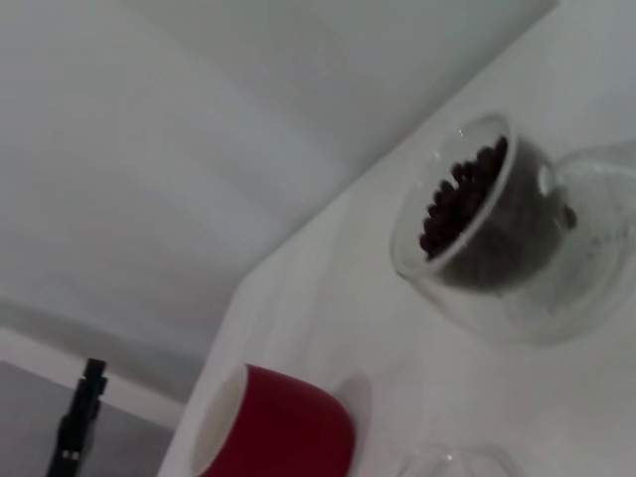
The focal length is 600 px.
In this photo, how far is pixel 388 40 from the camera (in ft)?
1.776

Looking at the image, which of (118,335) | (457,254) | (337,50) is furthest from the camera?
(118,335)

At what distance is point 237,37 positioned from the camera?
0.586 metres

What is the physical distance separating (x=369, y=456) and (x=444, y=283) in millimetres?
156

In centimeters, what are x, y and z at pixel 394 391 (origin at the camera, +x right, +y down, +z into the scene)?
(4.5, 9.7, 38.8)

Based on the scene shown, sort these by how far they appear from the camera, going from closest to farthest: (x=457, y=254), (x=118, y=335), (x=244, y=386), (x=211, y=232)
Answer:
(x=457, y=254), (x=244, y=386), (x=211, y=232), (x=118, y=335)

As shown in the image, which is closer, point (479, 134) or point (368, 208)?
point (479, 134)

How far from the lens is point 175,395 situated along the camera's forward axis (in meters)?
1.630

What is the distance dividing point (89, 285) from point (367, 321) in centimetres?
86.4

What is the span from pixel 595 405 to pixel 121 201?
77.8 cm

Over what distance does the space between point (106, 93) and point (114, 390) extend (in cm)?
110.8

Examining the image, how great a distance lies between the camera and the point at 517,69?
1.506ft

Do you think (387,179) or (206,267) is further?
(206,267)

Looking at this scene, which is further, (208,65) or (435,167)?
(208,65)

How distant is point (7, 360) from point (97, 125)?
1027 mm

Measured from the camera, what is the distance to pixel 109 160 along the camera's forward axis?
81.4cm

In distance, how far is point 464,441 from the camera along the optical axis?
0.304 metres

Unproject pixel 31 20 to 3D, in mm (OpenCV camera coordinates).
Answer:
(-309, -232, 640)

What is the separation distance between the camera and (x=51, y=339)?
151.6 centimetres

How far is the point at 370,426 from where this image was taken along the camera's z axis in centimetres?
39.3

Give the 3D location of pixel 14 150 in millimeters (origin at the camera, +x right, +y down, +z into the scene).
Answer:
(-437, -126, 857)

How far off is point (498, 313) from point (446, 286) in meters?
0.063

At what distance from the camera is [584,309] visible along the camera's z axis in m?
0.273
